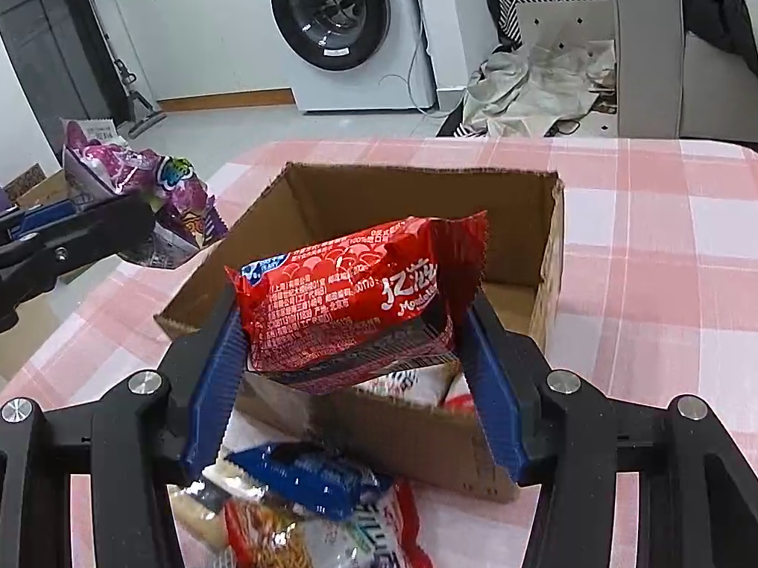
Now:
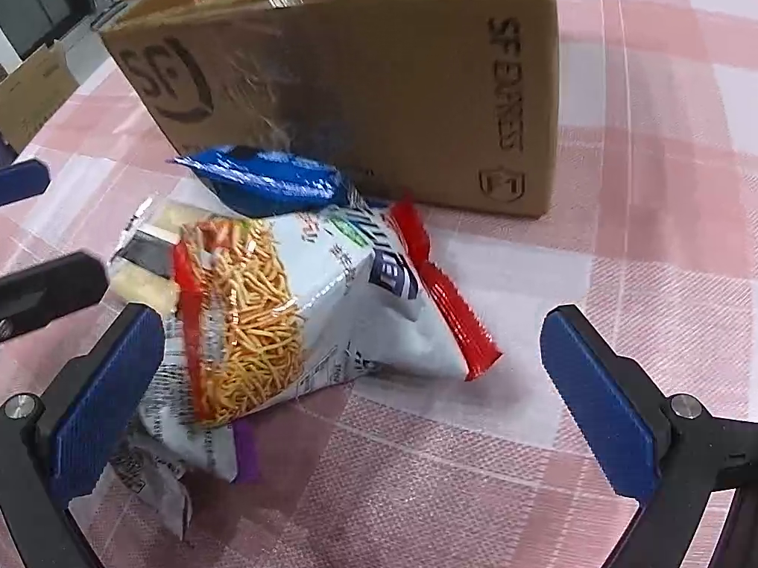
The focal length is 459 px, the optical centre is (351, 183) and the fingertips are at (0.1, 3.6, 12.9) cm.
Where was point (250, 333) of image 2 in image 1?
out of view
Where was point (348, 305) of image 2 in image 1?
out of view
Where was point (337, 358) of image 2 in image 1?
out of view
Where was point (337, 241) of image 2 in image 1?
[349, 546]
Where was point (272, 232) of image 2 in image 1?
[304, 536]
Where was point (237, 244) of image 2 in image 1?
[278, 535]
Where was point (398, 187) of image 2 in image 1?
[400, 473]
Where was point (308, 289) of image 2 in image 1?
out of view
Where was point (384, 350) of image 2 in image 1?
out of view
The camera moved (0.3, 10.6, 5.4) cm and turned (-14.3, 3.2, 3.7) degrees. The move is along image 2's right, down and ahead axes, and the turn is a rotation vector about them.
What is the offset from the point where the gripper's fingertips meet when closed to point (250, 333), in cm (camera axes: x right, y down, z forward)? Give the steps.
In image 1: out of view, so can't triangulate
Depth by eye ≈ 12.8 cm
Right of the camera ≈ -3.0 cm
Down from the camera ≈ 4.4 cm
From the fingertips = (right, down, depth) - fingertips = (-3.0, 4.4, 12.8) - (0.1, 3.6, 12.9) = (-3.1, 0.8, -0.1) cm
Would the fingertips close on that exact spot? maybe
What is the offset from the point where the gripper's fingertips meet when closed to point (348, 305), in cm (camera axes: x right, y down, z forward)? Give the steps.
In image 1: out of view, so can't triangulate
Depth by eye ≈ 14.0 cm
Right of the camera = (x - centre x) × depth / focal length = (348 - 351) × 14.0 / 459 = -0.1 cm
Down from the camera = (y - centre y) × depth / focal length = (305 - 183) × 14.0 / 459 = 3.7 cm
From the fingertips = (right, down, depth) - fingertips = (-0.1, 3.7, 14.0) - (0.1, 3.6, 12.9) = (-0.2, 0.1, 1.1) cm
Would the fingertips close on that exact spot? maybe
